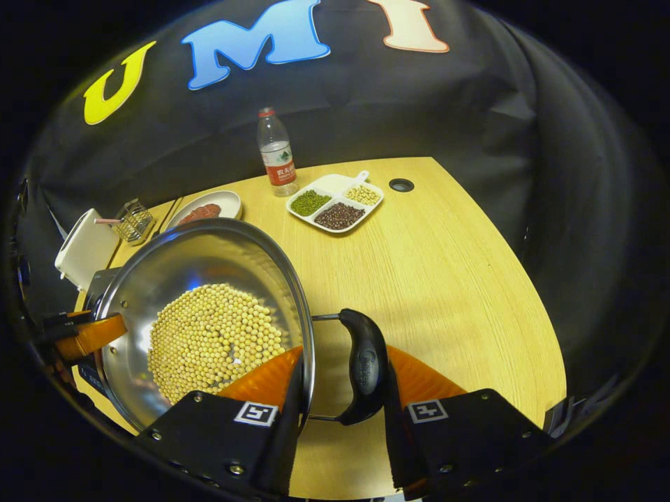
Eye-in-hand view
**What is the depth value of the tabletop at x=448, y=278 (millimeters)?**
283 mm.

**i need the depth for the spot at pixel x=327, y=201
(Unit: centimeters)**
41.9 cm.

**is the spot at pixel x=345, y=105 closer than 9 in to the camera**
No.

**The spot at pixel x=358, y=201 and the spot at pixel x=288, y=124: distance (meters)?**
0.296 m.

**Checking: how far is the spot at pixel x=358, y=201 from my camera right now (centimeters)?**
40.7 cm.

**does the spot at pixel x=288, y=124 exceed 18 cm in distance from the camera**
Yes.

